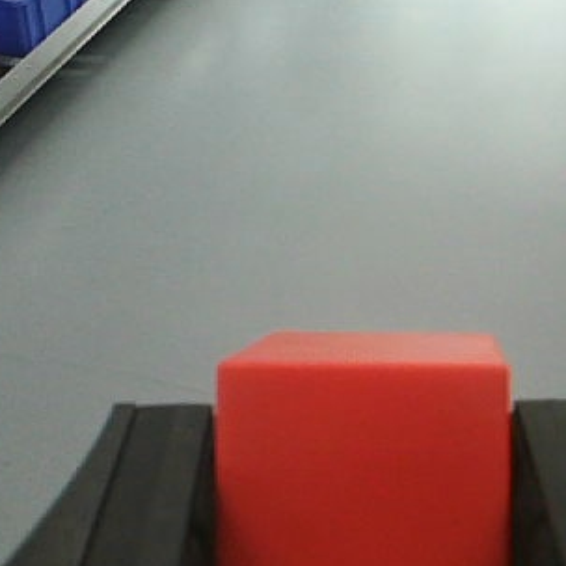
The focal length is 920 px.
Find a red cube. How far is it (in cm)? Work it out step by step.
Location: (362, 449)
Edges: (218, 498), (509, 498)
Span in the image = 509 - 218 = 291 px
Actual span ≈ 3.3 cm
Distance = focal length × actual span / span in the image = 920 × 3.3 / 291 = 10.4 cm
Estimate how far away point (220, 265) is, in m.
1.811
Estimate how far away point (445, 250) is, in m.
1.764
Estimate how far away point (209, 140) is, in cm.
220.0
